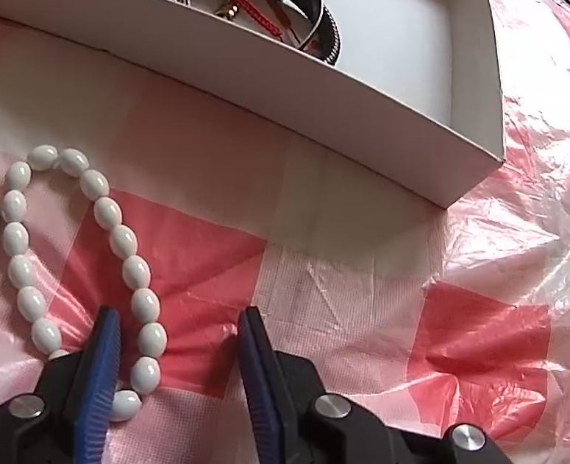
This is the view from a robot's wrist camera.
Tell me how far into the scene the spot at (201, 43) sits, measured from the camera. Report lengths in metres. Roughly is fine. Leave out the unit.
0.14
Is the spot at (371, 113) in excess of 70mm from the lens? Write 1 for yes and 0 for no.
1
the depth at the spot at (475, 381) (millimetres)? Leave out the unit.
138
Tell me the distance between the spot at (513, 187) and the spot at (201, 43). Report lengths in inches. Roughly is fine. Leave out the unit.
5
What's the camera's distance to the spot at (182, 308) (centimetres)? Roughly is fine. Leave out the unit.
12
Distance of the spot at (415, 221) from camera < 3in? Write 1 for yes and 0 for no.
0
